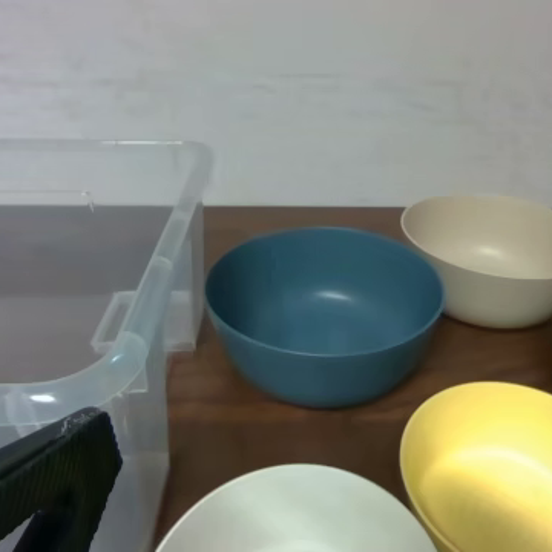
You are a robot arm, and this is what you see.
Figure out the three-component gripper-frame offset to the white bowl at (290, 514). (in m)
0.027 left, 0.131 down, 0.095 forward
Is the yellow bowl at (505, 459) to your left, gripper-wise?
No.
Is the yellow bowl at (505, 459) beyond where the jaws end up after a 0.2 metres advance along their pointing direction?
No.
From the wrist camera's point of view, how high or low is the yellow bowl at (505, 459) relative to the gripper's aim (m)?
0.150 down
